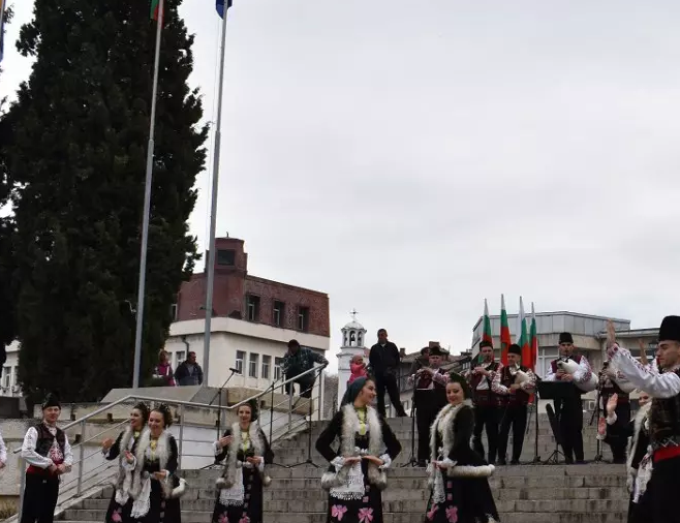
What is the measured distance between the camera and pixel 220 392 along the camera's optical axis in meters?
21.7

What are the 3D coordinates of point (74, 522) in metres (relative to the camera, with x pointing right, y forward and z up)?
(-3.62, 16.74, -3.56)

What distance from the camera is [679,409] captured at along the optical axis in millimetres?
8169

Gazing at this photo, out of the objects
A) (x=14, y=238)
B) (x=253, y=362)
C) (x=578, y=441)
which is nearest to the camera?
(x=578, y=441)

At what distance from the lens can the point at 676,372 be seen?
29.0 feet

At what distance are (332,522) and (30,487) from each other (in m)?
4.64

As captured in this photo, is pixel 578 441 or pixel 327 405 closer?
pixel 578 441

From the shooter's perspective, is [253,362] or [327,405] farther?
[253,362]

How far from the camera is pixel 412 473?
16.5 m

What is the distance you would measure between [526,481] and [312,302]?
196 feet

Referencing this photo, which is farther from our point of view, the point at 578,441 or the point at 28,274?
the point at 28,274

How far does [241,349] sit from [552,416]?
2014 inches

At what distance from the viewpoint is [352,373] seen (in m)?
13.0

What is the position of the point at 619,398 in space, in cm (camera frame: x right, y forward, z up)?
(370, 1617, -181)

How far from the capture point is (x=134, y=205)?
27769 millimetres

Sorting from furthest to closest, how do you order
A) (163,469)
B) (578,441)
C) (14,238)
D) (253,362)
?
(253,362), (14,238), (578,441), (163,469)

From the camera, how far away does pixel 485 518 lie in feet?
35.7

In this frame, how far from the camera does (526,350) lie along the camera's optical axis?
30.4 m

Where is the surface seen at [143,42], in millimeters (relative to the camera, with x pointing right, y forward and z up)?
(-4592, 28689, 5098)

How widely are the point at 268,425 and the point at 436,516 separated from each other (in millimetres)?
11654

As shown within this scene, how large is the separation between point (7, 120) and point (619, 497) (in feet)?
64.5

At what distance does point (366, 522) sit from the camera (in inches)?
422

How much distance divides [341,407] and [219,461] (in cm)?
319
